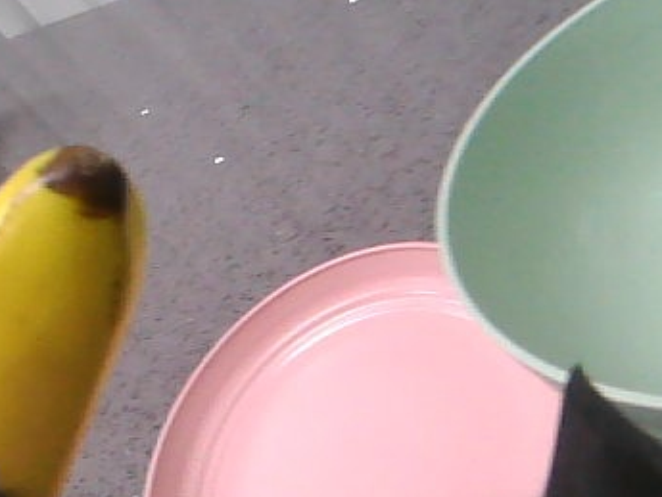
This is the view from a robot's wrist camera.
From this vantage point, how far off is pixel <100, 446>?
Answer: Around 51.7 cm.
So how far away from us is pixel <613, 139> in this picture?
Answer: Around 38.1 cm.
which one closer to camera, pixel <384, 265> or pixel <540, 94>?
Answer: Pixel <540, 94>.
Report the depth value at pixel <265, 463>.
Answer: Around 43.4 cm.
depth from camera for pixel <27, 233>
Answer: Around 16.3 cm.
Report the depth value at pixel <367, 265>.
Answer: Around 45.7 cm.
